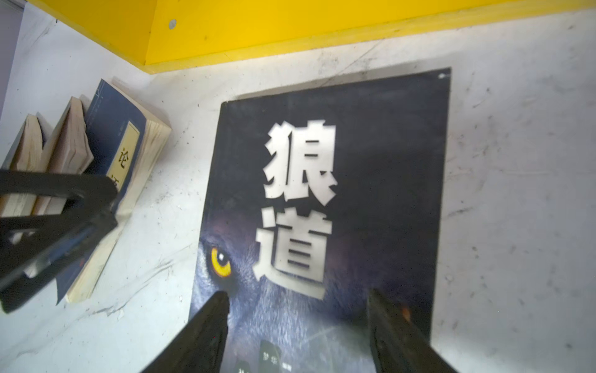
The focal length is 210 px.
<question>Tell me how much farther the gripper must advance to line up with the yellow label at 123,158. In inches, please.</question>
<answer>4.8 inches.</answer>
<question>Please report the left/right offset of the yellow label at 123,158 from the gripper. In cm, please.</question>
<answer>Left by 15.6 centimeters.</answer>
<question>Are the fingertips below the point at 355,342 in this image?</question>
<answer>No.</answer>
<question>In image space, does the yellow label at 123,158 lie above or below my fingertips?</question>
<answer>Above.</answer>
